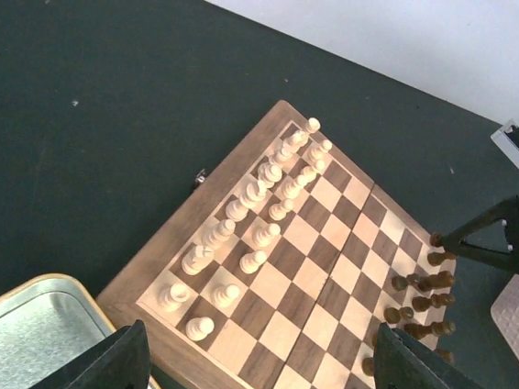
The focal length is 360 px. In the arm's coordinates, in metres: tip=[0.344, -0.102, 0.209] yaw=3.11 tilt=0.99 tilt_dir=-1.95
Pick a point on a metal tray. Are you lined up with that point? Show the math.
Metal tray: pixel (34, 329)
Where the gripper would land if lowered straight down: (136, 379)
Gap right in the picture ~ -0.071 m
Gap up in the picture ~ 0.029 m
Picture right, in the arm's axes = (cos(yaw), sin(yaw)) = (cos(3.11), sin(3.11)) = (-1.000, 0.032)
Picture up, in the arm's axes = (-sin(yaw), cos(yaw)) = (-0.032, -1.000)
Move = gap right * picture right + gap up * picture up = -0.071 * (-1.000, 0.032) + 0.029 * (-0.032, -1.000) = (0.070, -0.031) m
New position = tip + move = (0.344, -0.102) + (0.070, -0.031) = (0.414, -0.133) m
Length of the move = sqrt(0.070**2 + (-0.031)**2) = 0.077 m
Lined up (within 0.02 m)? 0.077 >= 0.02, so no
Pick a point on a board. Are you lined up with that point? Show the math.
Board: pixel (346, 238)
Where the gripper would land if lowered straight down: (136, 379)
Gap right in the picture ~ 0.181 m
Gap up in the picture ~ 0.136 m
Picture right, in the arm's axes = (cos(yaw), sin(yaw)) = (cos(3.11), sin(3.11)) = (-1.000, 0.032)
Picture up, in the arm's axes = (-sin(yaw), cos(yaw)) = (-0.032, -1.000)
Move = gap right * picture right + gap up * picture up = 0.181 * (-1.000, 0.032) + 0.136 * (-0.032, -1.000) = (-0.185, -0.130) m
New position = tip + move = (0.344, -0.102) + (-0.185, -0.130) = (0.159, -0.232) m
Length of the move = sqrt((-0.185)**2 + (-0.130)**2) = 0.226 m
Lined up (within 0.02 m)? 0.226 >= 0.02, so no
